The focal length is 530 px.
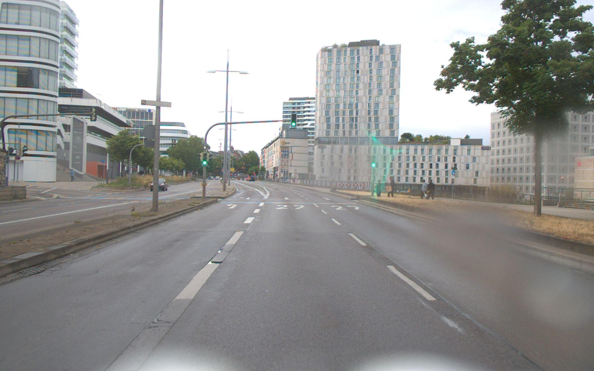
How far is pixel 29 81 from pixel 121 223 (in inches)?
2171

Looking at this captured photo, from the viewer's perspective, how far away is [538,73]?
18976mm

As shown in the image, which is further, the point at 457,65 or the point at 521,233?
the point at 457,65

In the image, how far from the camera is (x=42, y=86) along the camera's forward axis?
6434cm

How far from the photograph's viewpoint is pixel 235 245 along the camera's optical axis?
42.2 ft

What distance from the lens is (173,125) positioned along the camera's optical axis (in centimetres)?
2219

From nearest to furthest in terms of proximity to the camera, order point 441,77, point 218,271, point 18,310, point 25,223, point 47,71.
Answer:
point 18,310 < point 218,271 < point 25,223 < point 441,77 < point 47,71

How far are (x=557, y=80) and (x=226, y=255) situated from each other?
48.1 feet

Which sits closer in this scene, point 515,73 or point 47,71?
point 515,73

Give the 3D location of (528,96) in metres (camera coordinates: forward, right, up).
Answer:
(20.03, 8.73, 3.21)

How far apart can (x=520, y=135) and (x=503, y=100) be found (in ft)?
14.3

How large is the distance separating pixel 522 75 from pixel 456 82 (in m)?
2.59

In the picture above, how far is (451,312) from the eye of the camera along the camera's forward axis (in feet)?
21.0

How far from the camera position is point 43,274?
9.14 meters

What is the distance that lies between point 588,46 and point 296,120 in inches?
882

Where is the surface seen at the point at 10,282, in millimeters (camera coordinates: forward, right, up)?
(8378, -4474, -1450)

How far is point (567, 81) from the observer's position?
19.0 m

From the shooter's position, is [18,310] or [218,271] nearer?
[18,310]

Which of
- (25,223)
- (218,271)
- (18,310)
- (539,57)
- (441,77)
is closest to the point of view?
(18,310)

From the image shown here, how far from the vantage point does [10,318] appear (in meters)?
6.14

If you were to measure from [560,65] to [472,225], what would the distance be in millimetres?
6397

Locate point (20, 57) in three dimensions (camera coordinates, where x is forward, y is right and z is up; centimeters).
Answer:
(6284, -3252, 1437)

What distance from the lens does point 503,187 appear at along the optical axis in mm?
58190
